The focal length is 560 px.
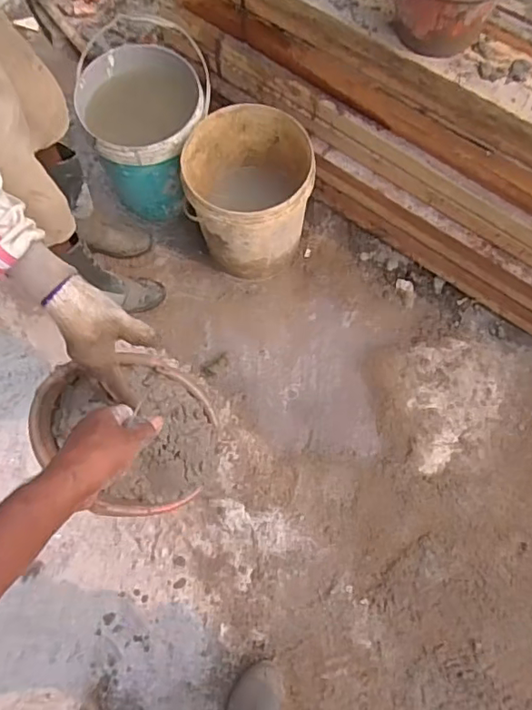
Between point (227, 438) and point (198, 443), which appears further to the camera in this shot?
point (227, 438)

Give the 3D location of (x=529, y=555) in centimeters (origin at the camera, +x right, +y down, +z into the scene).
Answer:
(62.5, 47.4, 132.3)

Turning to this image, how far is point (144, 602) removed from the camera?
131.3 cm

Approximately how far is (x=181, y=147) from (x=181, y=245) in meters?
0.409

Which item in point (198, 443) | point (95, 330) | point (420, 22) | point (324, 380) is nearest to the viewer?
point (95, 330)

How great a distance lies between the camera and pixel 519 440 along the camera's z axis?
1.404m

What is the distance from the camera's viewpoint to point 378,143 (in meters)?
1.408

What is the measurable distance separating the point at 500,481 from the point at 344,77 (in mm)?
1057

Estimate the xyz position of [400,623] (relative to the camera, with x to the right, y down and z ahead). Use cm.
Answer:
(30.8, 61.4, 127.7)

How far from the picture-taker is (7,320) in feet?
5.181

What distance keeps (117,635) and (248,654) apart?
30.8cm

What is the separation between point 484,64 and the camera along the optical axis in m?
1.159

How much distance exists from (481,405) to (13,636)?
123.4 cm

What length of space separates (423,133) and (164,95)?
2.691 ft

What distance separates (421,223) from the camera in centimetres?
148.0

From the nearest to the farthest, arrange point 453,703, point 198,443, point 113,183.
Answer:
point 198,443
point 453,703
point 113,183

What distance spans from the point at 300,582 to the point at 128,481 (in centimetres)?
67.9

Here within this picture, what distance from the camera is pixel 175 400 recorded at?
805 mm

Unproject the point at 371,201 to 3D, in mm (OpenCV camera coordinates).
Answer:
(294, -428, 1554)

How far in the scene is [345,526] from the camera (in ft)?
4.447

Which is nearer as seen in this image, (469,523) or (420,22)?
(420,22)

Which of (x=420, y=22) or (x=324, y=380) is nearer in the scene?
(x=420, y=22)

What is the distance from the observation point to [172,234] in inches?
69.43
